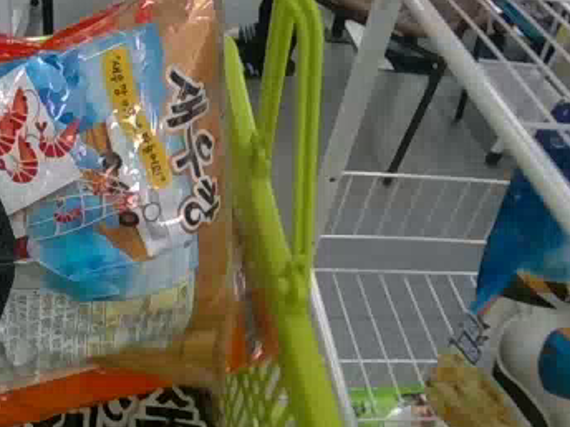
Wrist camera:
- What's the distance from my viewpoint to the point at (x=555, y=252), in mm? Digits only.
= 459
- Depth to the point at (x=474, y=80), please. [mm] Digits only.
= 352
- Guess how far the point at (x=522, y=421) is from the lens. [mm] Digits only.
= 451
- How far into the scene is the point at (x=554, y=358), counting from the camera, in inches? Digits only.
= 17.5
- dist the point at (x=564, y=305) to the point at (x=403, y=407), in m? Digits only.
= 0.376
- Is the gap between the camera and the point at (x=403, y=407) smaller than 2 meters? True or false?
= True.
